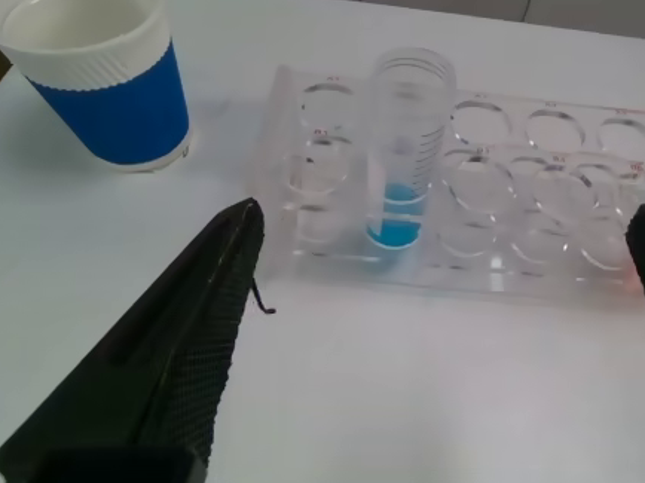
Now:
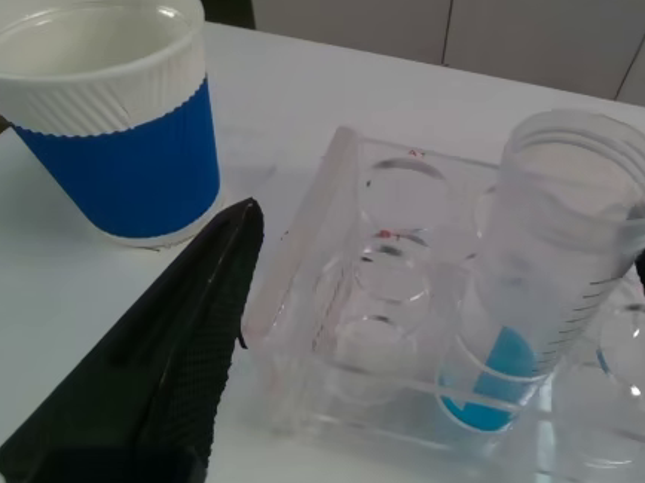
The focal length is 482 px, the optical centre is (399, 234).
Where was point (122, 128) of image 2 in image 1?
[122, 79]
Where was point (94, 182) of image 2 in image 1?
[103, 121]
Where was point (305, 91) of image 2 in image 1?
[241, 32]
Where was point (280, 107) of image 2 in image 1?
[222, 48]
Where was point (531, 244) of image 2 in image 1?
[394, 123]
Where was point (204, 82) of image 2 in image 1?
[170, 37]
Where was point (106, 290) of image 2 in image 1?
[120, 203]
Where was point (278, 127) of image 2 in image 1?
[224, 65]
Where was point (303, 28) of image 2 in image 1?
out of view
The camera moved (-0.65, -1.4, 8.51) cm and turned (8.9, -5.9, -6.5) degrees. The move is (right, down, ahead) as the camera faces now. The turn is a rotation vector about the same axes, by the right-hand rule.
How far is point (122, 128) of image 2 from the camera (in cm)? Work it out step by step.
Match in image 1: (122, 79)
Lens distortion: small
Without the rotation = (122, 79) rotated by (-8.9, 5.9, 6.5) degrees = (207, 139)
Shift in x = 207 - 122 = 85 px
Pixels from centre = 207 - 399 = -192 px
Depth = (focal length × move right - pixels from centre × move ahead) / shift = (482 × (-0.65) - (-192) × 8.51) / 85 = (-313.3 - (-1633.92)) / 85 = 1320.62 / 85 = 15.5 cm
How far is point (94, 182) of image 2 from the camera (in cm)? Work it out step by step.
Match in image 1: (103, 121)
Lens distortion: small
Without the rotation = (103, 121) rotated by (-8.9, 5.9, 6.5) degrees = (184, 174)
Shift in x = 184 - 94 = 90 px
Pixels from centre = 184 - 399 = -215 px
Depth = (focal length × move right - pixels from centre × move ahead) / shift = (482 × (-0.65) - (-215) × 8.51) / 90 = (-313.3 - (-1829.65)) / 90 = 1516.35 / 90 = 16.8 cm
